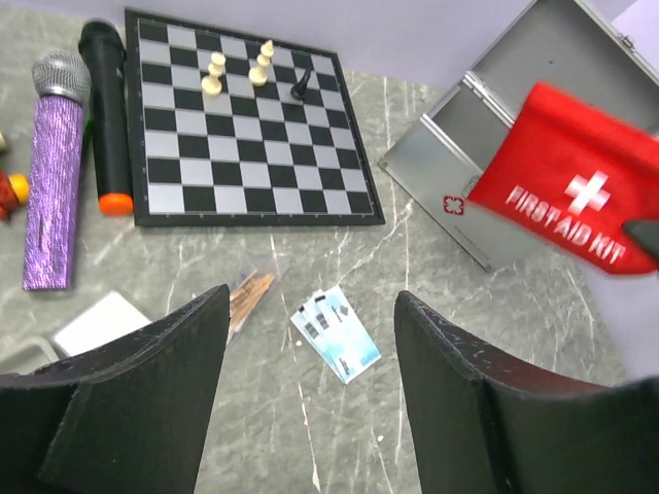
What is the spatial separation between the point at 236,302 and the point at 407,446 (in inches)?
10.20

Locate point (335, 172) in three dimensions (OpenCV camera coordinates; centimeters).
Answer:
(1.0, -10.7, 55.7)

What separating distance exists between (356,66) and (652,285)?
0.633m

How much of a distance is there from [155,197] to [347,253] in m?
0.244

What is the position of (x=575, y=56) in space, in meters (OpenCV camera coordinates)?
(0.346, -0.271, 0.558)

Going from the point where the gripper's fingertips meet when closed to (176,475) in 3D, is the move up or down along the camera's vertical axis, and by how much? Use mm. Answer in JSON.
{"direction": "down", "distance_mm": 38}

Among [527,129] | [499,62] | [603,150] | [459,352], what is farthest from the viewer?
[499,62]

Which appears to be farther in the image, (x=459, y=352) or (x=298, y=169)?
(x=298, y=169)

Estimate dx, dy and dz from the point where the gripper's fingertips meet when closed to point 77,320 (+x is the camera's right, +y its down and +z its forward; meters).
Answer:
(-0.220, 0.046, 0.210)

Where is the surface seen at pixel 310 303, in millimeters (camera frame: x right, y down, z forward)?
(-21, 64, 480)

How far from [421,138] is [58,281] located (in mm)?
457

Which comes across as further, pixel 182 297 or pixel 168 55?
pixel 168 55

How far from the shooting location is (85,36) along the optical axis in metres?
0.454

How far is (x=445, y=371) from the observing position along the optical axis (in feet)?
0.279

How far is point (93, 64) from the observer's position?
448 millimetres

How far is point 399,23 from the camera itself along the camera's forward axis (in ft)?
2.090

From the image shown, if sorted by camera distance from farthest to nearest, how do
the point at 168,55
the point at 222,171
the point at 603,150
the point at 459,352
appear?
1. the point at 168,55
2. the point at 222,171
3. the point at 603,150
4. the point at 459,352

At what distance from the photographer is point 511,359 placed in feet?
0.280

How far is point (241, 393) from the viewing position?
0.412m

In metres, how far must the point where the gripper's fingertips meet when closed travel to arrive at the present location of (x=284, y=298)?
0.330

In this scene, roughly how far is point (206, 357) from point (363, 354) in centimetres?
38.2

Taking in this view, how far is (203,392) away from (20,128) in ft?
1.486

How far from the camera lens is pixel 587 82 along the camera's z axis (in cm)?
57.0

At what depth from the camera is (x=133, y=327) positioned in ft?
1.230

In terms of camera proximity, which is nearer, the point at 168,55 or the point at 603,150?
the point at 603,150

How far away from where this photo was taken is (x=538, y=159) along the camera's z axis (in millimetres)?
395

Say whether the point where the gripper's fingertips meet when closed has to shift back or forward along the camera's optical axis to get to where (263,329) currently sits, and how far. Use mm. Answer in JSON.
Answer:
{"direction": "forward", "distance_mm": 299}
